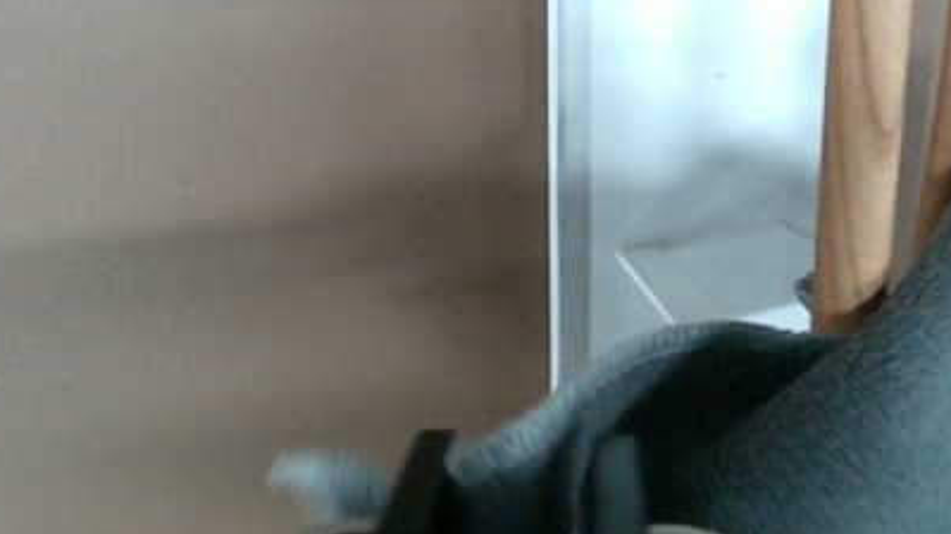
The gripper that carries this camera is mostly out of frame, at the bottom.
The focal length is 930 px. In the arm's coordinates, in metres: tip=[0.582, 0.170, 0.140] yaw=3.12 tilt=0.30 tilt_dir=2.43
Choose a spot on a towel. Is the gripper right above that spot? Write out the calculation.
Towel: pixel (864, 401)
Where the gripper would land: (526, 521)
Gap right in the image: about 0.058 m
Gap up in the image: about 0.021 m
Image right, in the arm's axes = (cos(yaw), sin(yaw)) = (cos(3.12), sin(3.12)) = (-1.000, 0.022)
Image up, in the arm's axes = (-sin(yaw), cos(yaw)) = (-0.022, -1.000)
Move = gap right * image right + gap up * image up = 0.058 * (-1.000, 0.022) + 0.021 * (-0.022, -1.000) = (-0.058, -0.020) m
New position = tip + move = (0.582, 0.170) + (-0.058, -0.020) = (0.524, 0.150) m
Length of the move = sqrt((-0.058)^2 + (-0.020)^2) = 0.061 m
Lined up (within 0.02 m)? 0.061 >= 0.02, so no
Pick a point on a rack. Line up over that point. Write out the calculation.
Rack: pixel (687, 113)
Where the gripper would land: (526, 521)
Gap right in the image: about 0.077 m
Gap up in the image: about 0.042 m
Image right, in the arm's axes = (cos(yaw), sin(yaw)) = (cos(3.12), sin(3.12)) = (-1.000, 0.022)
Image up, in the arm's axes = (-sin(yaw), cos(yaw)) = (-0.022, -1.000)
Move = gap right * image right + gap up * image up = 0.077 * (-1.000, 0.022) + 0.042 * (-0.022, -1.000) = (-0.078, -0.040) m
New position = tip + move = (0.582, 0.170) + (-0.078, -0.040) = (0.504, 0.130) m
Length of the move = sqrt((-0.078)^2 + (-0.040)^2) = 0.088 m
Lined up before the move (within 0.02 m)? 0.088 >= 0.02, so no
